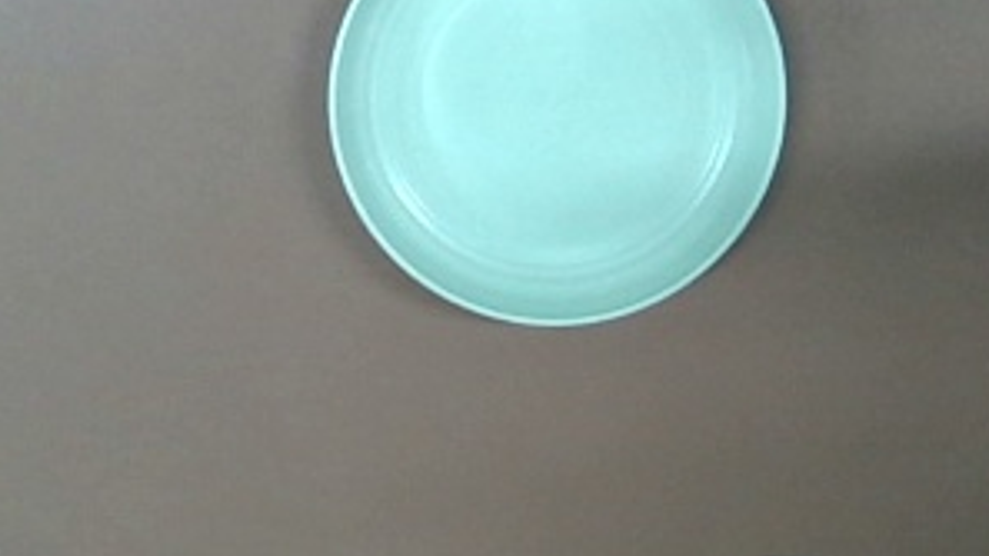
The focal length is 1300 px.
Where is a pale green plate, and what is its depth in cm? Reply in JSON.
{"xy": [557, 61], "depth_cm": 54.2}
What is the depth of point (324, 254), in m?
0.558
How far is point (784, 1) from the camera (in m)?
0.536
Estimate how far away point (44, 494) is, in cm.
57.6
